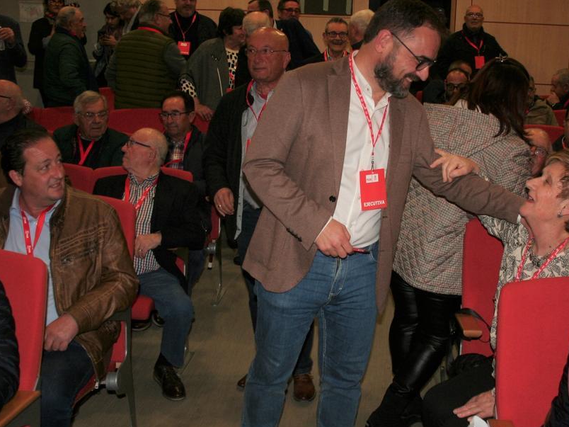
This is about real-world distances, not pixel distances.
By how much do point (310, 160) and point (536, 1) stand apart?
321 inches

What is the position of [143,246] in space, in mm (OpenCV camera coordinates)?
(-675, 159, 3432)

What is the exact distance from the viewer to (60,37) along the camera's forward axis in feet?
20.3

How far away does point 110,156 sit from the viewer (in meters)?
4.48

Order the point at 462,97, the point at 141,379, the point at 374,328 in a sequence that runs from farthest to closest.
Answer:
the point at 141,379, the point at 462,97, the point at 374,328

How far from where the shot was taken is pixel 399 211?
2.28m

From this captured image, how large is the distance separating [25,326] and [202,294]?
2.57 metres

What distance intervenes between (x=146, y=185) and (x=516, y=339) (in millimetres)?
2226

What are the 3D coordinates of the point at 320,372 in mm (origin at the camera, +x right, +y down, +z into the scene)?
(122, 541, 2418)

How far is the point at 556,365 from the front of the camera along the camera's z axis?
202 centimetres

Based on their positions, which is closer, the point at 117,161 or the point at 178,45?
the point at 117,161

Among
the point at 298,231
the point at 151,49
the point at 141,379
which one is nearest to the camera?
the point at 298,231

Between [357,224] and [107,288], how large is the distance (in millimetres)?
1025

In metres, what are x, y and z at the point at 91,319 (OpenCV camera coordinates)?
(-0.68, 0.38, 2.56)

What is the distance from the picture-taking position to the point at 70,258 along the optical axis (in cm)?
263

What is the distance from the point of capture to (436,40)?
2.05 metres

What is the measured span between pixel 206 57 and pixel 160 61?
58 centimetres

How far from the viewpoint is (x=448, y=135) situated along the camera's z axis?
2678 mm

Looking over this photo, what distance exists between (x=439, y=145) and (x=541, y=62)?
7.38m

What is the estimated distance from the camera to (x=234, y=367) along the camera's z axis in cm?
371

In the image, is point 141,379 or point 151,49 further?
point 151,49

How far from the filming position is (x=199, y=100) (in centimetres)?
548

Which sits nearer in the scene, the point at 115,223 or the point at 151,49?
the point at 115,223
